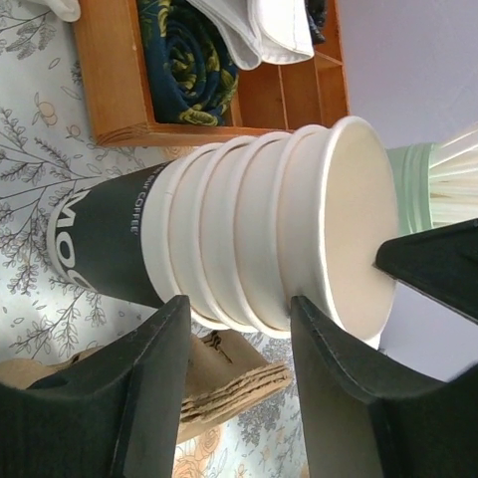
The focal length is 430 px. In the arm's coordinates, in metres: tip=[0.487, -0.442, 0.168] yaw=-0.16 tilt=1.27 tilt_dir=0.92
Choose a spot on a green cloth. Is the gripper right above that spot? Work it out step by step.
Green cloth: pixel (191, 70)
Where the gripper would land: (16, 298)
Offset right in the image: about 0.080 m
Offset up in the image: about 0.154 m
Image right, in the arm's axes = (cos(yaw), sin(yaw)) = (cos(-0.16), sin(-0.16)) = (0.987, -0.159)
Image up, in the arm's axes = (-sin(yaw), cos(yaw)) = (0.159, 0.987)
Move = offset right * image right + offset up * image up = 0.080 * (0.987, -0.159) + 0.154 * (0.159, 0.987) = (0.103, 0.139) m
Goal = tip + move = (0.487, -0.442) + (0.103, 0.139) = (0.590, -0.303) m
Distance to move = sqrt(0.103^2 + 0.139^2) = 0.173 m
Lined up (within 0.02 m)? 0.173 >= 0.02, so no
